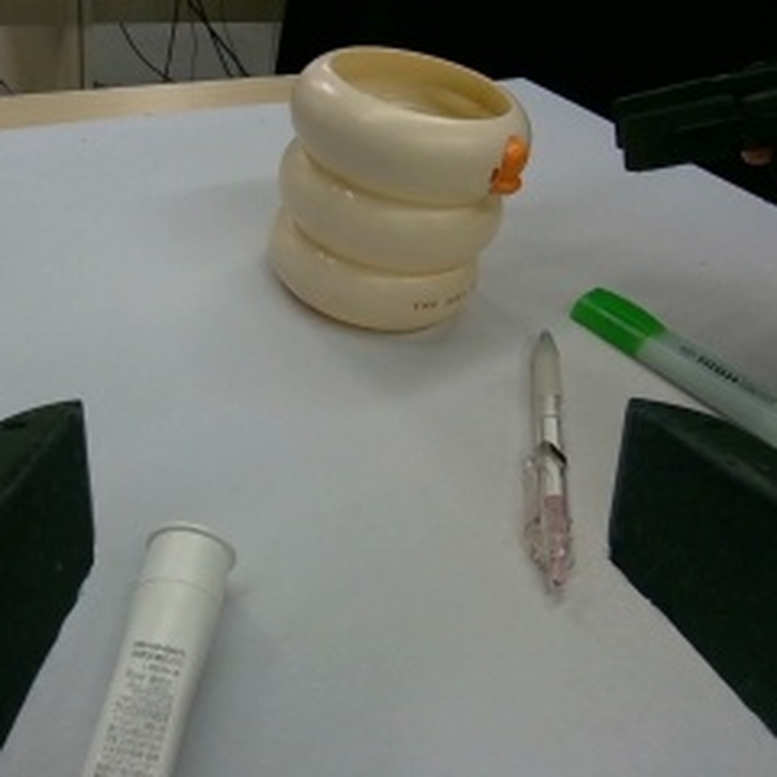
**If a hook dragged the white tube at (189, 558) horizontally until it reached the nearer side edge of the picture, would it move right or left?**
Left.

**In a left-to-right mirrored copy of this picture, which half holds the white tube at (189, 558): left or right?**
Right.

